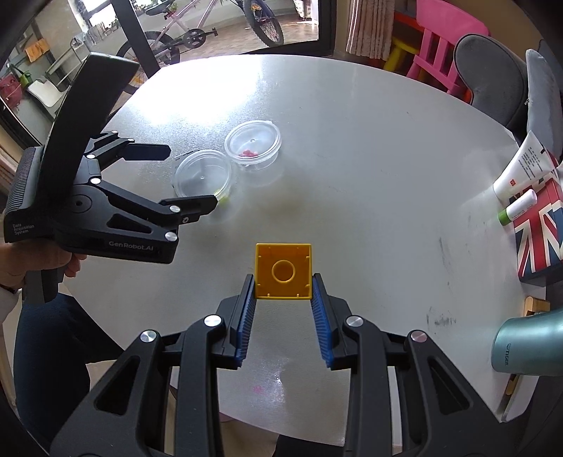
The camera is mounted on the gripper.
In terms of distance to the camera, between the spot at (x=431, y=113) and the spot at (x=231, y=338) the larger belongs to the spot at (x=431, y=113).
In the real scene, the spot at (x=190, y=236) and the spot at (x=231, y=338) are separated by 15.4cm, point to point.
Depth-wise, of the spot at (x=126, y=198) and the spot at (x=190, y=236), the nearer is the spot at (x=126, y=198).
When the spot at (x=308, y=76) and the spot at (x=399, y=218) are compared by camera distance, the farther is the spot at (x=308, y=76).
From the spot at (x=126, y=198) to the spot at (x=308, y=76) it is 32.3cm.
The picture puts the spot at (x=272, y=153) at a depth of 20.4cm.
